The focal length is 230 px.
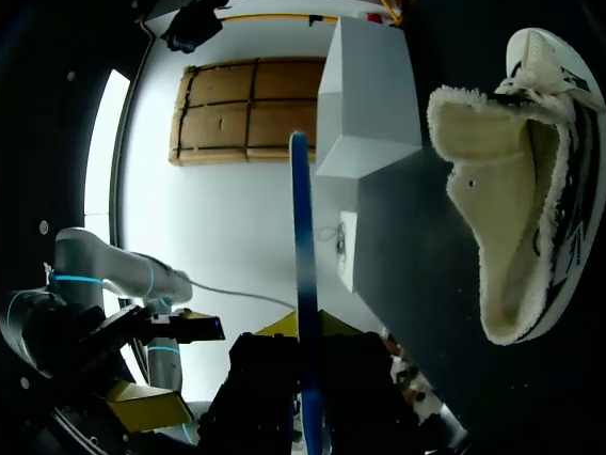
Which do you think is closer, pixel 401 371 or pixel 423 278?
pixel 423 278

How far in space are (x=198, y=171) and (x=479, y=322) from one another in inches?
66.00

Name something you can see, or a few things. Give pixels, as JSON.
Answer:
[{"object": "shoe", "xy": [532, 191]}]

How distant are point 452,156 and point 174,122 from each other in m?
1.760

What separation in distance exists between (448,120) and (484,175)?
0.053 meters

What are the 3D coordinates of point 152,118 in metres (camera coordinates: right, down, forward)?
(-1.250, -0.904, 1.393)

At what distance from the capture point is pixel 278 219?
60.03 inches

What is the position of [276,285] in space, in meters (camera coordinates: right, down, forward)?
(-0.188, 0.413, 1.568)

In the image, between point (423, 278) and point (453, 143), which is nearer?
point (453, 143)

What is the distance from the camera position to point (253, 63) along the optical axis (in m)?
1.314

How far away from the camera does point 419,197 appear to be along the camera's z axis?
0.340m

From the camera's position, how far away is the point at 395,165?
43.1cm

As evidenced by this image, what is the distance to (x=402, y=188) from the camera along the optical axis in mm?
403

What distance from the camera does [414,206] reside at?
0.359m

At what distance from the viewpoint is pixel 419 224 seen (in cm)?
33.9

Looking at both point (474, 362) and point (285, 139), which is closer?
point (474, 362)

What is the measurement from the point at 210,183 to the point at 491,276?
63.33 inches

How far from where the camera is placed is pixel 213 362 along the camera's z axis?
5.304 ft
